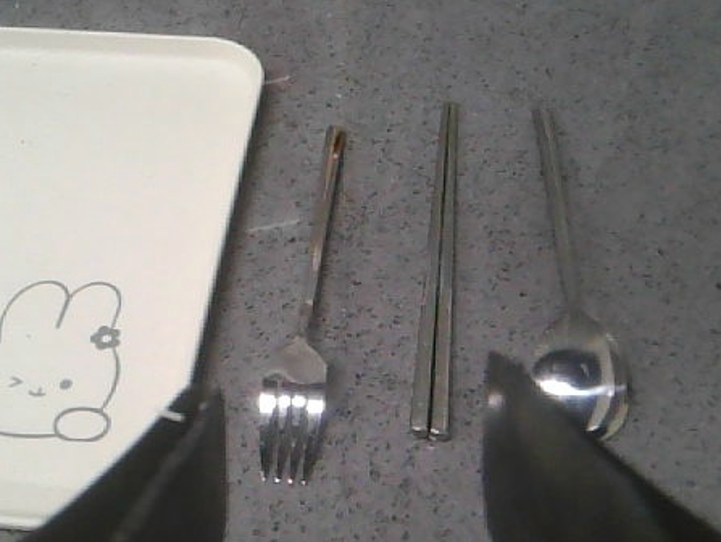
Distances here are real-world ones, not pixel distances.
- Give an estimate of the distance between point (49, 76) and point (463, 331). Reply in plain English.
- Looks like 0.264 m.
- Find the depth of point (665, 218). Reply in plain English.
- Close to 0.362 m.
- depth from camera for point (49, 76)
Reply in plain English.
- Close to 0.421 m.
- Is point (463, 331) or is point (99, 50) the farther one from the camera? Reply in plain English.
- point (99, 50)
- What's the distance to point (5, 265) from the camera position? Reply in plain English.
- The camera is 0.344 m from point (5, 265).
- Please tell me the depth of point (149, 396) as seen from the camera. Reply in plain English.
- Point (149, 396) sits about 0.305 m away.
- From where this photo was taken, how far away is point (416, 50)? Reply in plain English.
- It's 0.437 m away.
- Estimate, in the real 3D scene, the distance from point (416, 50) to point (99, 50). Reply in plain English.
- They're about 0.175 m apart.
